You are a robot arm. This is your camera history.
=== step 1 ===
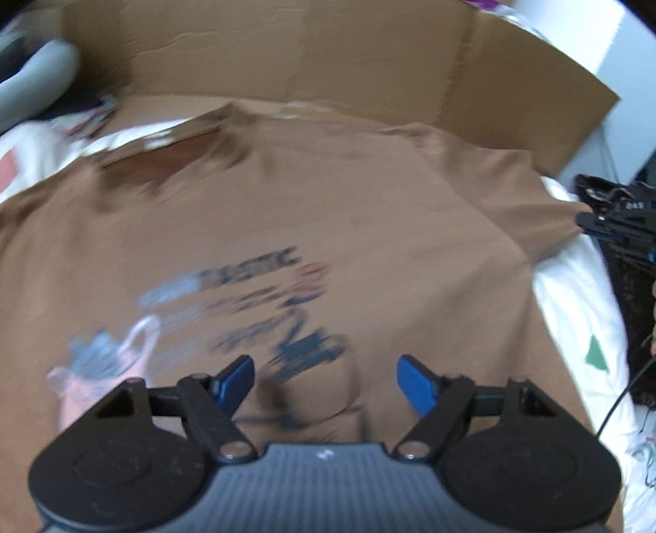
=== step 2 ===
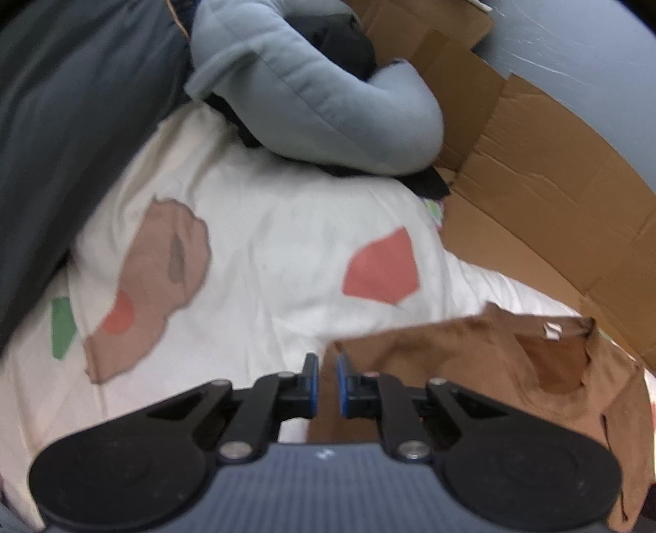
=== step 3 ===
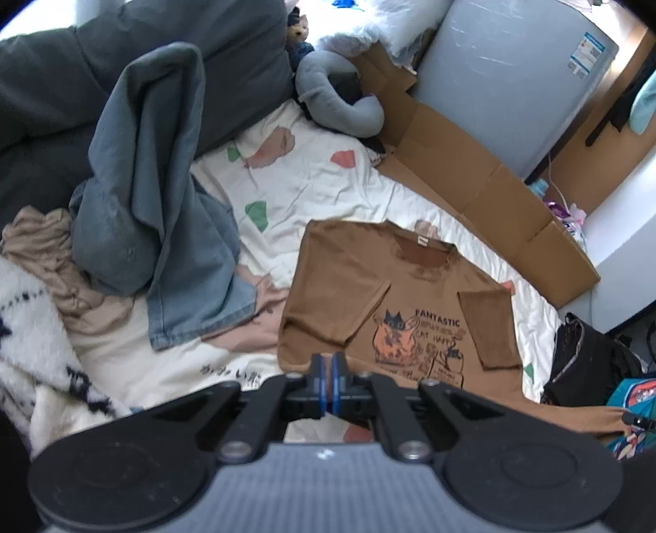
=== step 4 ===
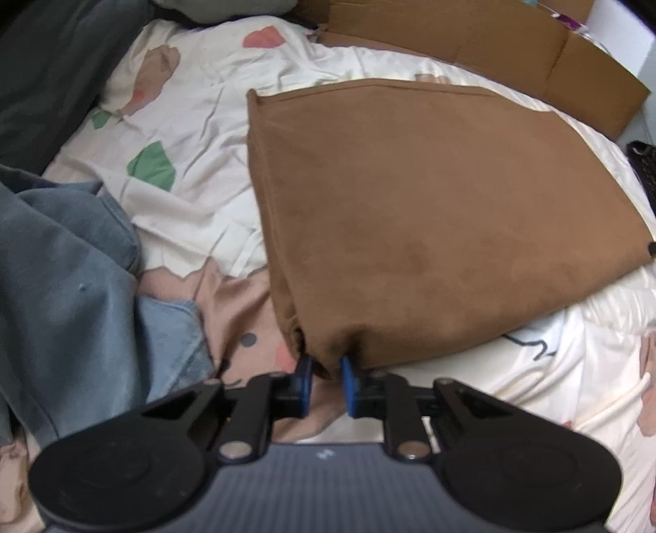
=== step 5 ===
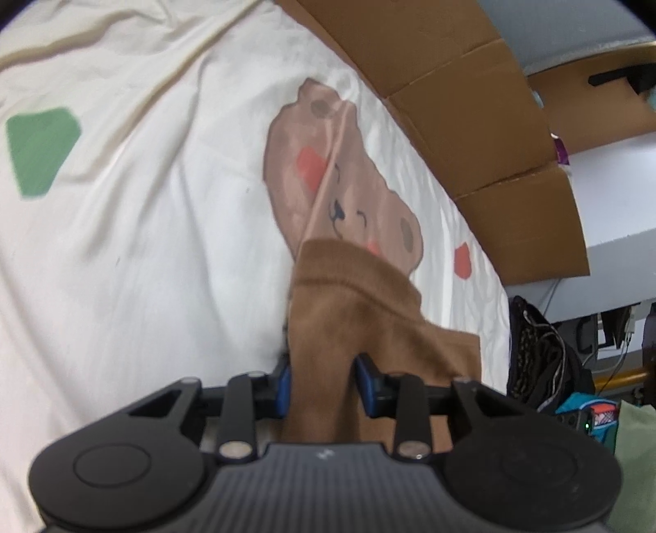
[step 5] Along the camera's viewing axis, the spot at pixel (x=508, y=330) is 19 inches out.
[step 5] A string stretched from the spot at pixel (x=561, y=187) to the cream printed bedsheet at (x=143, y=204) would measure 21 inches.
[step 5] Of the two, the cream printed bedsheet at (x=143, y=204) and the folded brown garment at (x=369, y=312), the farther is the folded brown garment.
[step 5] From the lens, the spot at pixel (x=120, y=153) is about 4 inches away.
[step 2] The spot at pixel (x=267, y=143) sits 9 inches from the camera.
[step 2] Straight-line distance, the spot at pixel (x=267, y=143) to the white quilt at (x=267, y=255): 4 inches.
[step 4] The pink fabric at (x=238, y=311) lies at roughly 8 inches from the camera.
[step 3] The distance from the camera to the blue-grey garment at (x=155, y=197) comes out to 14 inches.
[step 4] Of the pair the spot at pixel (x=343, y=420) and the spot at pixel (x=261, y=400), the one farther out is the spot at pixel (x=343, y=420).
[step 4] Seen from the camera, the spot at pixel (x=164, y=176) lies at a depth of 10 inches.
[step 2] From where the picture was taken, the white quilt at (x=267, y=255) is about 8 inches away.
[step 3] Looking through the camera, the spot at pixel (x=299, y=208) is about 25 inches away.
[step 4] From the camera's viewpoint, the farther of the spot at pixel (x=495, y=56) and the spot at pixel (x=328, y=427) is the spot at pixel (x=495, y=56).
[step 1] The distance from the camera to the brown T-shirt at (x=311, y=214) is 9 inches.
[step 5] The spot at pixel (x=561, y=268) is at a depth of 18 inches.
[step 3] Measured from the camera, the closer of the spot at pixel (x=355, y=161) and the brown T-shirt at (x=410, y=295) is the brown T-shirt at (x=410, y=295).
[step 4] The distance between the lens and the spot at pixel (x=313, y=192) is 9 inches.
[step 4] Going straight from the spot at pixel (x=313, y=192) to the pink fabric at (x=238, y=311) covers 5 inches.
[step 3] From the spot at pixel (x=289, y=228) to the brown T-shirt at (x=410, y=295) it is 11 inches.
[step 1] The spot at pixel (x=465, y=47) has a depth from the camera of 10 inches.
